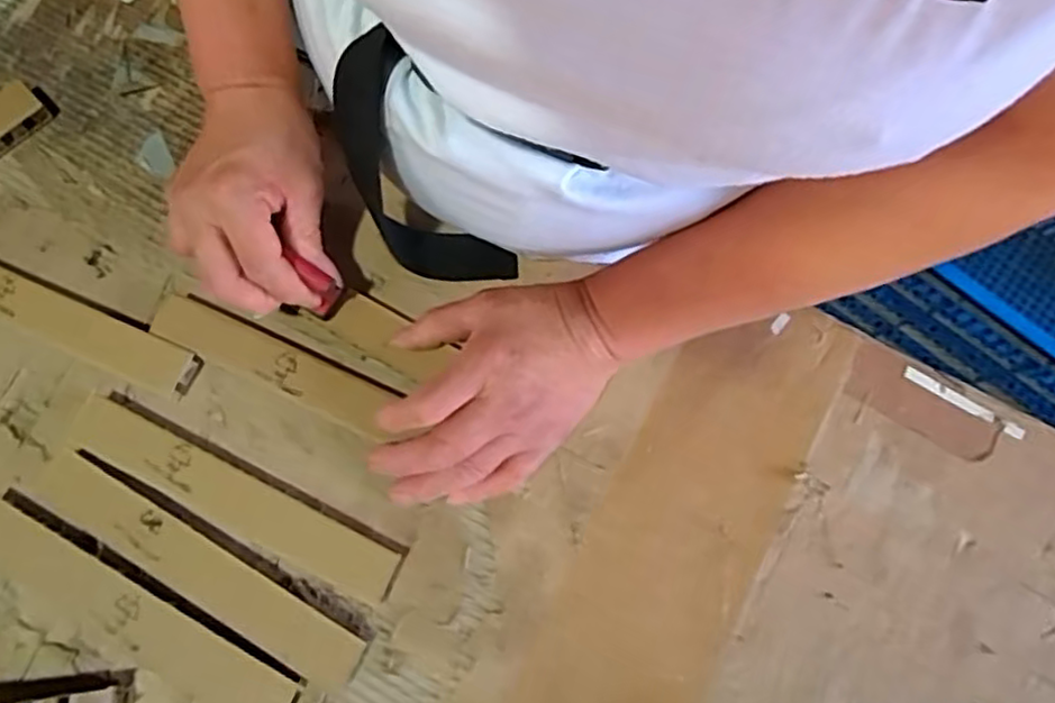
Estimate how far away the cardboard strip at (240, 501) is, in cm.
42.6
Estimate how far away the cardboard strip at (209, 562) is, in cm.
41.5
